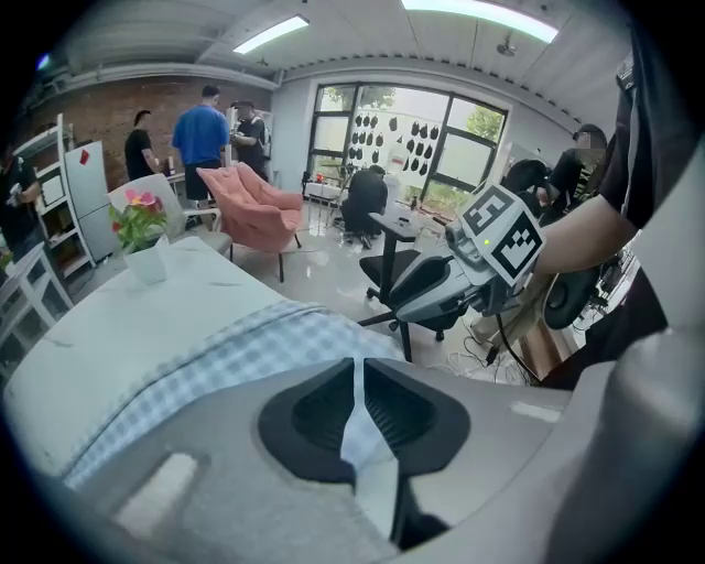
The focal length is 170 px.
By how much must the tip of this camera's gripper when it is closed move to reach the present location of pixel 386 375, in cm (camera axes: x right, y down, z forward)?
(0.8, 0.0, -2.9)

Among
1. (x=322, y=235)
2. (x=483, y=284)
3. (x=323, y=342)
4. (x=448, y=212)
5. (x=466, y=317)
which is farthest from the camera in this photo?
(x=448, y=212)

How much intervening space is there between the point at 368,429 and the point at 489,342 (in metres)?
1.591

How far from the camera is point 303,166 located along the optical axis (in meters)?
3.190

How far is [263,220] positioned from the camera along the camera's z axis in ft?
3.341

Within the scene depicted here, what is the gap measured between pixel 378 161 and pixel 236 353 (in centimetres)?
353.6

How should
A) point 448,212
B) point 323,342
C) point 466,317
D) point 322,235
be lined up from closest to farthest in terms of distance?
point 323,342 < point 466,317 < point 322,235 < point 448,212

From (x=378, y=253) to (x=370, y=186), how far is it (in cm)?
80.0

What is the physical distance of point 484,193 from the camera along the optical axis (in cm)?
15.1

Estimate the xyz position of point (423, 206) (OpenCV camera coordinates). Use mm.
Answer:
(1189, -1241, 2719)

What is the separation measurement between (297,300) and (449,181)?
9.939ft

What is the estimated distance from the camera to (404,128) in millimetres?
2313

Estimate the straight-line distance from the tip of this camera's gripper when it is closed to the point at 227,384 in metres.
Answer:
0.140

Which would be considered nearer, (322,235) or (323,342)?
(323,342)

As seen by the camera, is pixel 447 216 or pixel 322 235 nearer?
pixel 322 235

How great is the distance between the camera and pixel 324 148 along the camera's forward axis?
3.028 meters

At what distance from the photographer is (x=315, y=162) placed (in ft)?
10.710

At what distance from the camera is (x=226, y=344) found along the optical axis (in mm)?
146

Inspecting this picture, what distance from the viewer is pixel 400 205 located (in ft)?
9.065

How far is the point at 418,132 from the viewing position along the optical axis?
2270mm

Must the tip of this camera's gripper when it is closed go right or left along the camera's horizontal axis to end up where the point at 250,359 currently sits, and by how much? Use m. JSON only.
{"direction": "left", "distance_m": 0.117}

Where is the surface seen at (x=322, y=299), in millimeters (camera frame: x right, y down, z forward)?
(-270, 180, 1282)

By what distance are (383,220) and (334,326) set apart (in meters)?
0.559

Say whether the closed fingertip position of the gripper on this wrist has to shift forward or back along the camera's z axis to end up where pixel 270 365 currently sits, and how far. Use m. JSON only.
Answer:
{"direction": "forward", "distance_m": 0.037}

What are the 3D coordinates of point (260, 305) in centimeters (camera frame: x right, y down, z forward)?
(-13.1, 4.0, 20.6)

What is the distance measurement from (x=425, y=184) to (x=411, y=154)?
1.984 ft

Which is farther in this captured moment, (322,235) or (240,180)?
(322,235)
